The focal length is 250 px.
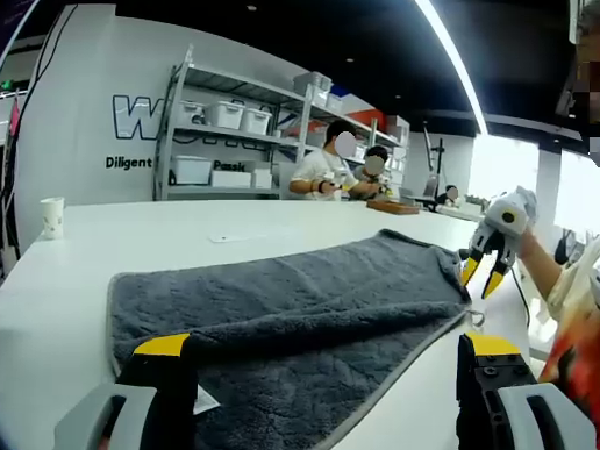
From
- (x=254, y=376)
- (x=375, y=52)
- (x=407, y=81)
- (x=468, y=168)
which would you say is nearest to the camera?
(x=254, y=376)

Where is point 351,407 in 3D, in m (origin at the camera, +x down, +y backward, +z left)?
(0.132, -0.140, -0.034)

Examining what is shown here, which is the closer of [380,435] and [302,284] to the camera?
[380,435]

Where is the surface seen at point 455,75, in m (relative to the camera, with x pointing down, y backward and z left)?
(-2.375, -2.737, -2.331)

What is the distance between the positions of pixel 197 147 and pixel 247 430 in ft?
9.40

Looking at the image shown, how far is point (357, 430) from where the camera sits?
122mm

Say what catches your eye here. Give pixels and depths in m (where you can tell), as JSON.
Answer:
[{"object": "paper cup", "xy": [51, 219]}, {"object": "grey towel", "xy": [297, 323], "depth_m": 0.211}, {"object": "white table", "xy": [30, 300]}]

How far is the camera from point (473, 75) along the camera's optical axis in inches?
104.72

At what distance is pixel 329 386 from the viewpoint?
16.1 centimetres

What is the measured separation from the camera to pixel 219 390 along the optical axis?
14.4 cm

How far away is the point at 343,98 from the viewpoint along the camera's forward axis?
13.515 ft

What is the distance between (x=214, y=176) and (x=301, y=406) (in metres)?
2.46

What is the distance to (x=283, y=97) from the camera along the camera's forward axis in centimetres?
264.8

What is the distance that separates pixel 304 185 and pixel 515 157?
578.2 cm

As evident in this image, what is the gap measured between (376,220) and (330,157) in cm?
99.0

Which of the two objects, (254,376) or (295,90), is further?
(295,90)

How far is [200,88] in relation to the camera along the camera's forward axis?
232.1 centimetres

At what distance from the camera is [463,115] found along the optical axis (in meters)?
4.24
